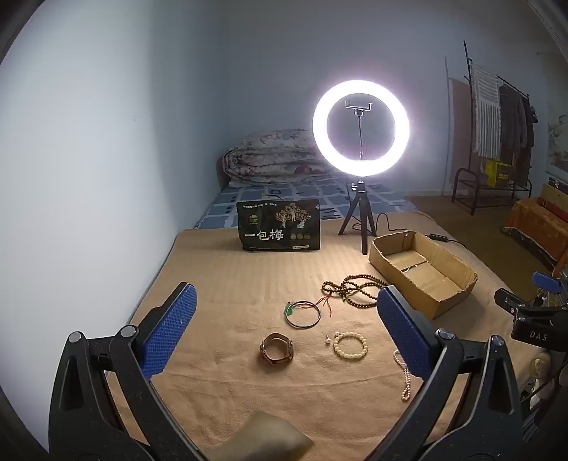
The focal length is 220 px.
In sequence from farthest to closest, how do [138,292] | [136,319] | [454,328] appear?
[138,292], [136,319], [454,328]

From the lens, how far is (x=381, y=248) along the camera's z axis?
1.787ft

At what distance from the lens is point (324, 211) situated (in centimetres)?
91.9

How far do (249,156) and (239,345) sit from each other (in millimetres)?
1100

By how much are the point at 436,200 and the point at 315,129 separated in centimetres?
196.5

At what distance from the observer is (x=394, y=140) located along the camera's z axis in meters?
0.499

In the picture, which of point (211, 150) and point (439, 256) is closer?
point (439, 256)

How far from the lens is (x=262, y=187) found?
1.295m

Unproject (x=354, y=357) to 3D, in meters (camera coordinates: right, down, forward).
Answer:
(0.117, 0.225, 0.303)

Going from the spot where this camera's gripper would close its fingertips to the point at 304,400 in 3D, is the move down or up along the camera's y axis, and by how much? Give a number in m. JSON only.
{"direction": "down", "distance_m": 0.228}

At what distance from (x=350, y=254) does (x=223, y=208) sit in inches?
26.26

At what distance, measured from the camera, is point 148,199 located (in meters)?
0.543

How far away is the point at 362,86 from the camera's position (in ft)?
1.457

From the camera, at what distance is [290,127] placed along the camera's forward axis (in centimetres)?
161.4

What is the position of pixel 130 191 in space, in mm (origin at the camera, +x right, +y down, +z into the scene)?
(-395, -83, 454)

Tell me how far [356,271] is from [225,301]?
323mm

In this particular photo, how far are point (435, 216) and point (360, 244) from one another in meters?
1.365

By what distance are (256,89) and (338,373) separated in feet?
5.826

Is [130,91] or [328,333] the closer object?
[328,333]

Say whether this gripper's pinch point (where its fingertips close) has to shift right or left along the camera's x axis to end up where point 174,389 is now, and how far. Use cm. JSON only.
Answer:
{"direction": "left", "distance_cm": 18.4}

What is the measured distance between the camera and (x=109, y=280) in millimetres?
346

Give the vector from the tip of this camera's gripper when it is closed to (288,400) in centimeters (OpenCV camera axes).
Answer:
(0.5, 22.9, 11.6)

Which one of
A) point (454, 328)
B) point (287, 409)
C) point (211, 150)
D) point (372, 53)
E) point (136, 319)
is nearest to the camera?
point (287, 409)

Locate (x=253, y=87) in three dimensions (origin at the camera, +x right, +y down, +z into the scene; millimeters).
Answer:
(-244, -1063, 1458)

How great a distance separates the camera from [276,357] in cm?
32.3

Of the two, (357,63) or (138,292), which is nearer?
(138,292)

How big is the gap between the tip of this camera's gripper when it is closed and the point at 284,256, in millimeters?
479
